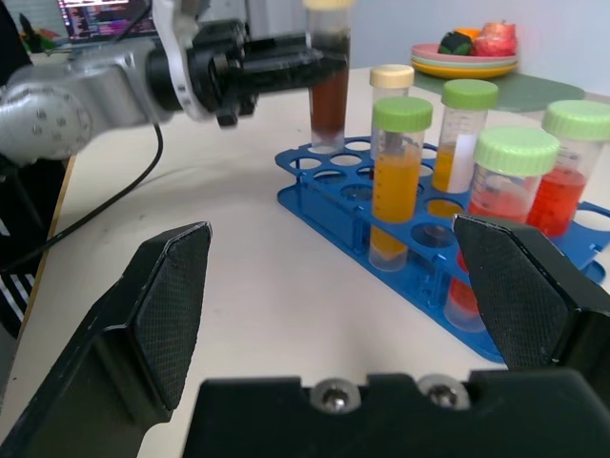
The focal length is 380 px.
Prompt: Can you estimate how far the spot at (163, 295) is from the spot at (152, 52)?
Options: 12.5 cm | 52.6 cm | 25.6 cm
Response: 25.6 cm

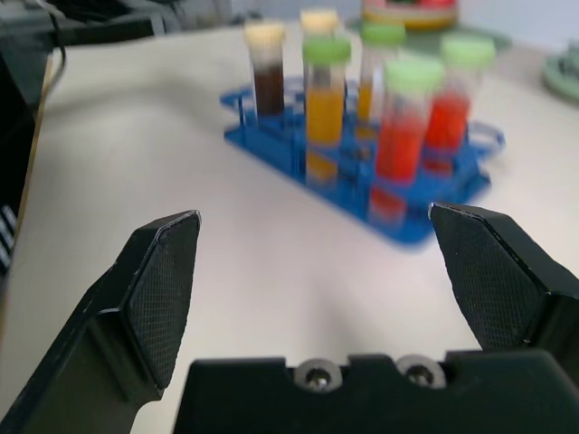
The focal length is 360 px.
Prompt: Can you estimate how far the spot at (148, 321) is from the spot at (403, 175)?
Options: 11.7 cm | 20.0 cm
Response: 20.0 cm

